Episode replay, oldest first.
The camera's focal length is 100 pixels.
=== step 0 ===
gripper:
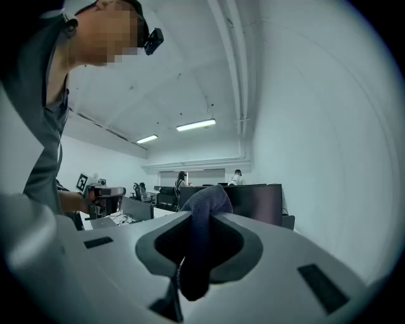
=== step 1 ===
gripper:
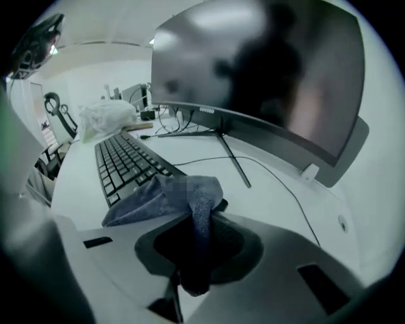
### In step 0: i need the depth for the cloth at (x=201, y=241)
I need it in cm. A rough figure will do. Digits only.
8

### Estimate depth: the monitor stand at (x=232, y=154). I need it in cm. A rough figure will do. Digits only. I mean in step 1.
24

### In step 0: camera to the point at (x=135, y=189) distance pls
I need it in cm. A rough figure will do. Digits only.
228

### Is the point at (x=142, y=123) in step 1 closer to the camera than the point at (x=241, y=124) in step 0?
yes

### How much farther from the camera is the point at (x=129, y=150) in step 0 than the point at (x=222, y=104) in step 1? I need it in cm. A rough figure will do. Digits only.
380

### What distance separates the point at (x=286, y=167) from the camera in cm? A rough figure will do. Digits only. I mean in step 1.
23

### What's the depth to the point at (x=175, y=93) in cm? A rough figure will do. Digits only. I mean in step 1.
26

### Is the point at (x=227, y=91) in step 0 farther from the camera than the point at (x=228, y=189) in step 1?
yes

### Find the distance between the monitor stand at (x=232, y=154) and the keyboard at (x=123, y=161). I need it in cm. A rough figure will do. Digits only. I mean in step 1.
25

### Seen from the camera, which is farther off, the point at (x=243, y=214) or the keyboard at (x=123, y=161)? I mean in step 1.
keyboard at (x=123, y=161)

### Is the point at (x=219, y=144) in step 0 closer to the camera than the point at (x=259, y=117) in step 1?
no

